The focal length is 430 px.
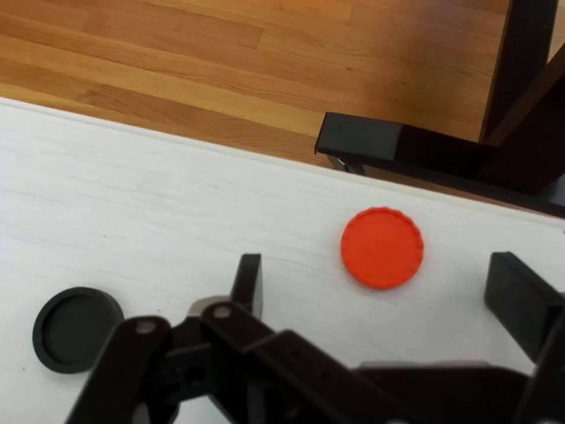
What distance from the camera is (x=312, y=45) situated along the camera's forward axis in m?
0.958

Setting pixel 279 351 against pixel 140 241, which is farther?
pixel 140 241

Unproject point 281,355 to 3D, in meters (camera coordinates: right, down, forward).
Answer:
(0.000, 0.030, 0.090)

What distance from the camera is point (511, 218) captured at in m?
0.167

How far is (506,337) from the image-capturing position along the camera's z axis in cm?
15.2

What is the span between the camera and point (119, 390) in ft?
0.288

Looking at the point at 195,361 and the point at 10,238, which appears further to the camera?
the point at 10,238

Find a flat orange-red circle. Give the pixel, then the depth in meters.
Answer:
[381, 248], 0.165 meters

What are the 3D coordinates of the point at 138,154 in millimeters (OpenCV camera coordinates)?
(-62, -25, 188)

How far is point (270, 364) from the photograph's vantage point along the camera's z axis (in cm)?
8.8

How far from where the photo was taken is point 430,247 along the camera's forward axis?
0.165 meters

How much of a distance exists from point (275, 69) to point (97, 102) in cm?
39.3

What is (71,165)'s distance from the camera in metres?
0.188

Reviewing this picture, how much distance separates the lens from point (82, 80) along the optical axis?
3.211ft

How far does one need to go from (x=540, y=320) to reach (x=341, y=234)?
0.073 m

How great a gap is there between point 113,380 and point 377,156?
0.650m

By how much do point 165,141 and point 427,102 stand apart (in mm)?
812

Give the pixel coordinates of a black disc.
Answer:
[76, 330]

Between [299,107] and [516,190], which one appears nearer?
[516,190]
